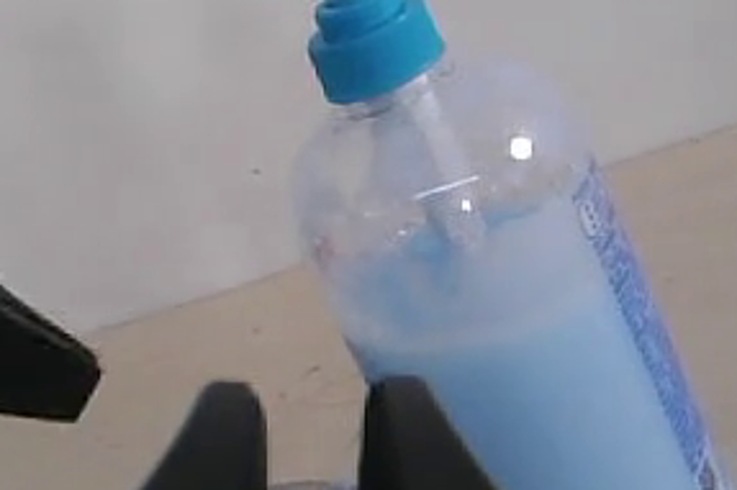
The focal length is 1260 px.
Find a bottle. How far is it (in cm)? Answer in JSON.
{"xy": [463, 234], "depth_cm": 31.4}
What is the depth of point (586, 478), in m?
0.346
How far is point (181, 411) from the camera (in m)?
0.660
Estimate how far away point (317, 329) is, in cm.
67.5
